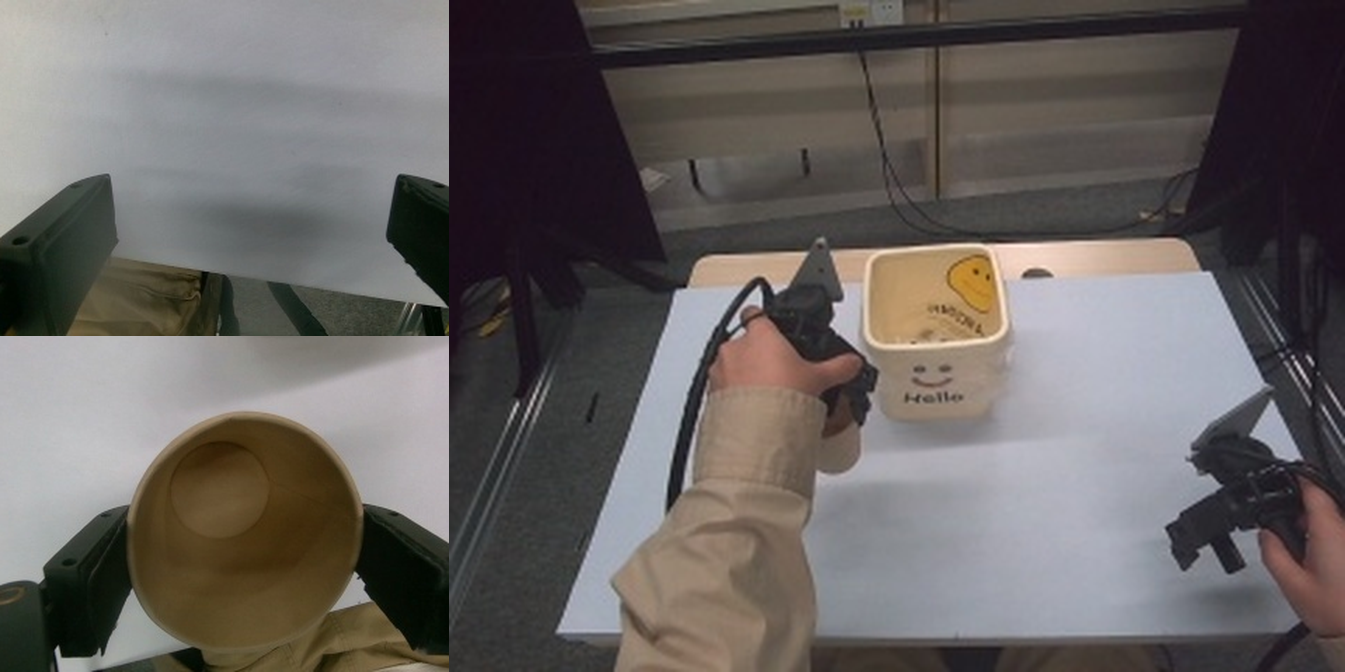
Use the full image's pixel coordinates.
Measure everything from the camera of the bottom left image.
Prompt: Give me the range from the camera to the paper cup at (x=244, y=539). Tell me briefly.
Response: The distance from the camera to the paper cup at (x=244, y=539) is 6.8 inches.

Prompt: Give me the range from the camera to the spot at (x=108, y=399). Tell me briefly.
Response: The distance from the camera to the spot at (x=108, y=399) is 8.7 inches.

Prompt: Give me the range from the camera to the spot at (x=428, y=453). Tell me briefly.
Response: The distance from the camera to the spot at (x=428, y=453) is 10.7 inches.

